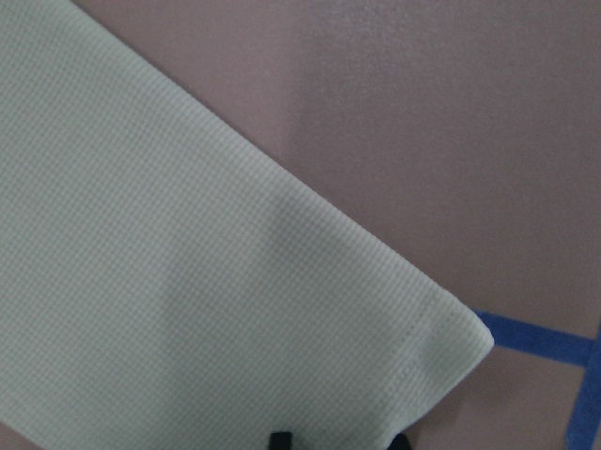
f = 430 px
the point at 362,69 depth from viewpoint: 14.2 centimetres
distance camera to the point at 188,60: 14.4 centimetres
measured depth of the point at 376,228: 14.5 centimetres
